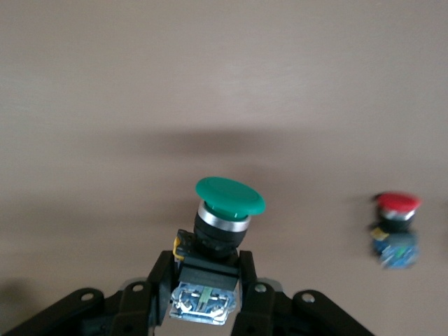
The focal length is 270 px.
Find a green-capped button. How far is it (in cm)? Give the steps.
Location: (232, 201)
Edges: (196, 188), (263, 211)
Size in pixels = √((263 - 196)² + (211 - 188)²) = 71 px
True size ≈ 3.9 cm
Distance from the camera = focal length × true size / size in pixels = 270 × 3.9 / 71 = 14.8 cm
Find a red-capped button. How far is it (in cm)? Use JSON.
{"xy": [400, 202], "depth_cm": 28.9}
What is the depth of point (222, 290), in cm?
15.1
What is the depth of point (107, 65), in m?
0.299
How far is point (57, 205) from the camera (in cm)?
33.7
